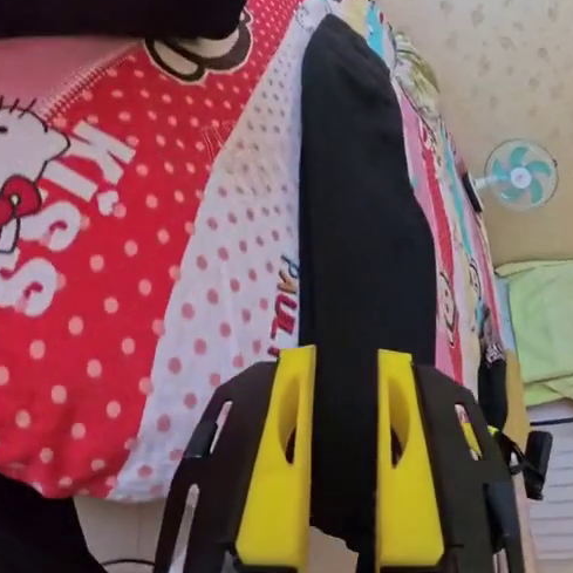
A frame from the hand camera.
How far does pixel column 449, row 280 lie from the point of view of this shot? (Unit: cm) Answer in JSON. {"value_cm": 68.0}
Could you work out the distance between pixel column 261, row 482 and pixel column 253, row 73? (Unit: cm) Answer in JSON. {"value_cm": 35.0}
Which is the more distant of pixel column 483, row 275 and pixel column 170, row 246? Answer in JSON. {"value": "pixel column 483, row 275"}
What's the length of the vector from pixel column 216, row 273 to pixel column 483, row 275? (Unit: cm) Answer in JSON. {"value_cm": 113.8}
